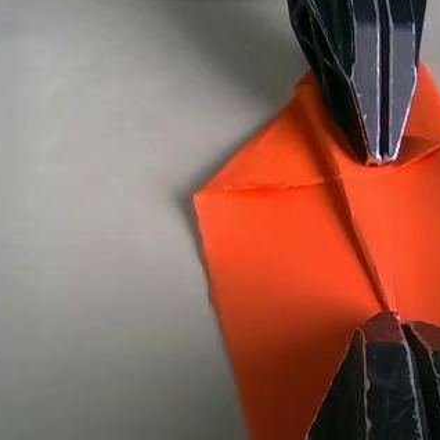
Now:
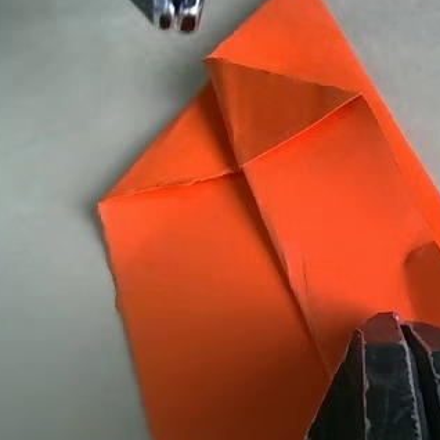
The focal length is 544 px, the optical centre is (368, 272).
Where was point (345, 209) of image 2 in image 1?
[423, 228]
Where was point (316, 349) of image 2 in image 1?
hidden
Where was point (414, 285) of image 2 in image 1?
out of view
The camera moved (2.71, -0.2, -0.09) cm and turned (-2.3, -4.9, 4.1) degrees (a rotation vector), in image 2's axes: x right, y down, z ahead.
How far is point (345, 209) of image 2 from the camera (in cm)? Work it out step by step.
Match in image 1: (423, 228)
Lens distortion: small
Corrected for the turn = (423, 228) rotated by (2.3, 4.9, -4.1) degrees = (467, 200)
Parallax in x = 467 - 345 = 122 px
Pixels from centre = 467 - 368 = 99 px
Depth = (focal length * move right - pixels from centre * move ahead) / parallax = (544 * 2.71 - 99 * (-0.09)) / 122 = (1474.24 - (-8.91)) / 122 = 1483.15 / 122 = 12.2 cm
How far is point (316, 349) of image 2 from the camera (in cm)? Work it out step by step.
Match in image 1: hidden, so can't triangulate
Estimated depth: about 10.4 cm
